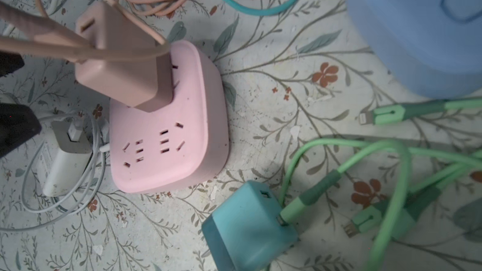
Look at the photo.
Which is horizontally closer to the image's left edge, the white charger or the loose teal plug?
A: the white charger
B: the loose teal plug
A
Sorting the white charger and the loose teal plug by pixel row counted from the top, largest first, which ends up first in the list: the loose teal plug or the white charger?
A: the white charger
B: the loose teal plug
B
If a plate must go to the right of both the loose teal plug and the blue socket seen at column 453, row 33 in the image, which one must it go beside, the blue socket seen at column 453, row 33 or the loose teal plug?
A: the loose teal plug
B: the blue socket
B
Switching sharp focus from the white charger to the blue socket seen at column 453, row 33, should the focus distance move nearer or farther?
A: farther
B: nearer
B
Stitching this image onto the left end of a panorama, would the white charger sit nearer the stitch line than the far edge?
A: yes
B: no
B
Is `depth(the white charger) - depth(the loose teal plug)` positive or negative?
A: negative
B: positive
B
